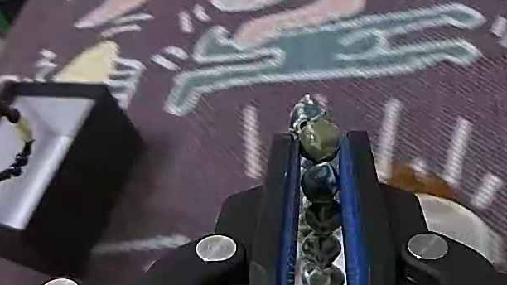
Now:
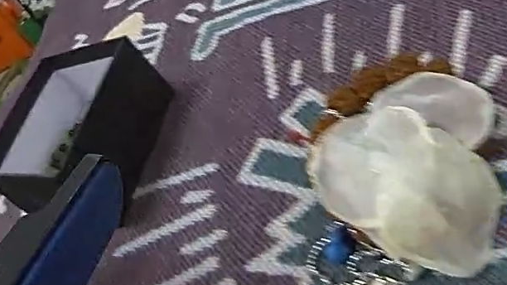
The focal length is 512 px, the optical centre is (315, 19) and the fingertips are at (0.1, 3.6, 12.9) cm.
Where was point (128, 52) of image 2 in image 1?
[104, 101]
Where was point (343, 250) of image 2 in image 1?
out of view
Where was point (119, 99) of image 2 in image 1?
[90, 152]
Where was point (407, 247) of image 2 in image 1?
out of view
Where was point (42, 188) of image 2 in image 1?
[2, 234]
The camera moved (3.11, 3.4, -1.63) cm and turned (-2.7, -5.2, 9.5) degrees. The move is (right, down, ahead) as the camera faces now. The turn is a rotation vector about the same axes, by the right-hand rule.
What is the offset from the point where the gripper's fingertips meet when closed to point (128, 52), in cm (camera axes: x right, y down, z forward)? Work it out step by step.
In image 1: (104, 101)
Lens distortion: too large to triangulate
Depth by eye ≈ 32.8 cm
Right of the camera ≈ -12.6 cm
Down from the camera ≈ 2.2 cm
Offset = (right, down, depth) - fingertips = (-12.6, 2.2, 32.8) - (0.1, 3.6, 12.9) = (-12.7, -1.4, 19.9) cm
Would closing now pinch that exact spot? no
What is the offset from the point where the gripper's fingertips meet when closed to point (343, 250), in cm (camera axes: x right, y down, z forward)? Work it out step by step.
In image 1: out of view, so can't triangulate
Depth by eye ≈ 21.2 cm
Right of the camera ≈ 1.2 cm
Down from the camera ≈ 10.3 cm
Offset = (right, down, depth) - fingertips = (1.2, 10.3, 21.2) - (0.1, 3.6, 12.9) = (1.1, 6.7, 8.3) cm
Would closing now pinch that exact spot? no
